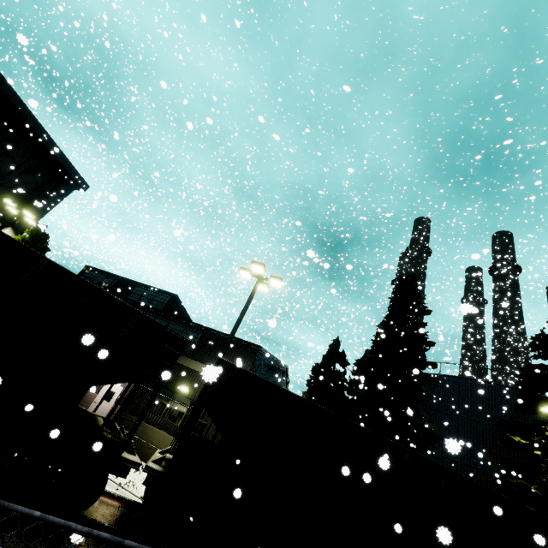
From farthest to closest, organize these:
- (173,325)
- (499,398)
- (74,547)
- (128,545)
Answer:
(499,398) > (173,325) > (74,547) > (128,545)

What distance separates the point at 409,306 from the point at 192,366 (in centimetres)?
1761

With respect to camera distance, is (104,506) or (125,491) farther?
(125,491)

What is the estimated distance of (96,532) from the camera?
1.69 metres

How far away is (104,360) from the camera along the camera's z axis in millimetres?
6332

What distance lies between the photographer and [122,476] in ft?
20.2

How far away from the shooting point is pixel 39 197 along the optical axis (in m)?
22.8

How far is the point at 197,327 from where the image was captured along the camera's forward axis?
723 inches

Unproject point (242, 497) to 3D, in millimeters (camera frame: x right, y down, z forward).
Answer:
(-757, 5403, 6637)

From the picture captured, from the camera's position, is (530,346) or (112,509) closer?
(112,509)

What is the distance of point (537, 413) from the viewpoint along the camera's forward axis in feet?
50.9

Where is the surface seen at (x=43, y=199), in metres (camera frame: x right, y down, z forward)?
(-19.11, -6.13, 22.69)

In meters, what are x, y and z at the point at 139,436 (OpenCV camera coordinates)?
(-7.35, 8.85, 14.94)

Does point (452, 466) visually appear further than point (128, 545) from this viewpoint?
Yes

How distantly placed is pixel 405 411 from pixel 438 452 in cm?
328

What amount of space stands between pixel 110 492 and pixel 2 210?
23.4 metres

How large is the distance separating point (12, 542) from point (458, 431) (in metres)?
25.2

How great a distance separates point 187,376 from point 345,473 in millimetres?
12377

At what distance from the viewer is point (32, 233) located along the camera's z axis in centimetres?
1975

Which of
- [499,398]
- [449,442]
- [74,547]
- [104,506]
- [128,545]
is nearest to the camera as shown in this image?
[128,545]

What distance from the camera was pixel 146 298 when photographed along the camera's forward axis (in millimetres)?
24047

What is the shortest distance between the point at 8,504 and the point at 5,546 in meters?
5.45

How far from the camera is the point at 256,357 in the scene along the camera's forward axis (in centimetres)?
1705
